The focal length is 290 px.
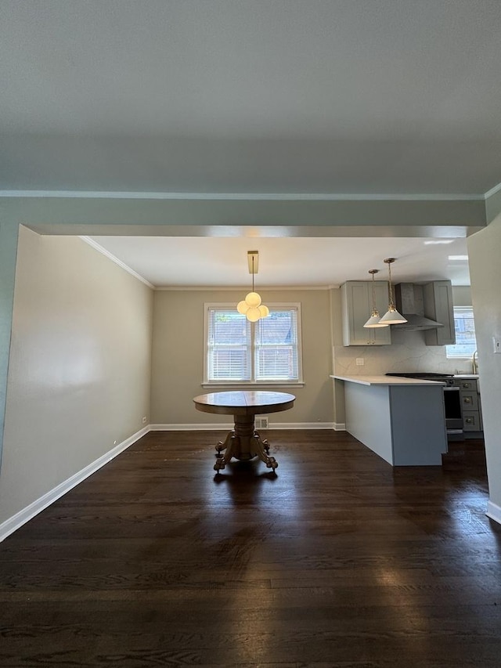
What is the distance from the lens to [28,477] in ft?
7.55

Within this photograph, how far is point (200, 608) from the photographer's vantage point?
146 centimetres

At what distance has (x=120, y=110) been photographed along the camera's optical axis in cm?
149

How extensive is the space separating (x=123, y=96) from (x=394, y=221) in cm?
199

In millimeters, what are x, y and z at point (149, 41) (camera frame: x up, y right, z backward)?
(1185, -411, -1173)

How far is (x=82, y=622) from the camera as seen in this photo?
139 centimetres

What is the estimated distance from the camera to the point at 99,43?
1.18 meters

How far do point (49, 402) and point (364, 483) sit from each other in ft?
10.1

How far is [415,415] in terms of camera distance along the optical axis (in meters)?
3.41

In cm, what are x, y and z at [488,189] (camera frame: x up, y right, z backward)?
(112, 184, -224)

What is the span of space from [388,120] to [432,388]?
300 centimetres

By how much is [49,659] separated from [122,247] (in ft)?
10.7

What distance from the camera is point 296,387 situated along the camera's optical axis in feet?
17.1

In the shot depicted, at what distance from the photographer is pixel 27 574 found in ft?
5.57

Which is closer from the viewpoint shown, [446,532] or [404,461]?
[446,532]

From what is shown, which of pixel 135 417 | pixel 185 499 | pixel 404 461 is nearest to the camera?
pixel 185 499

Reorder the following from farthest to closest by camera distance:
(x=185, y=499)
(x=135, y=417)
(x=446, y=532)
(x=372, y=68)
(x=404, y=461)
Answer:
(x=135, y=417), (x=404, y=461), (x=185, y=499), (x=446, y=532), (x=372, y=68)

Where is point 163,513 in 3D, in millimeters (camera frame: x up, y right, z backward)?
(-1467, -708, -2365)

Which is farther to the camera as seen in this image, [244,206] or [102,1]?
[244,206]

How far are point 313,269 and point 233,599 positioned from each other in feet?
12.2

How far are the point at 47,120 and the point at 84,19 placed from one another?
0.67 metres

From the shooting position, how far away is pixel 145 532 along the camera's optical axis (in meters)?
2.09

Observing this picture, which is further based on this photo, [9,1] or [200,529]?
[200,529]
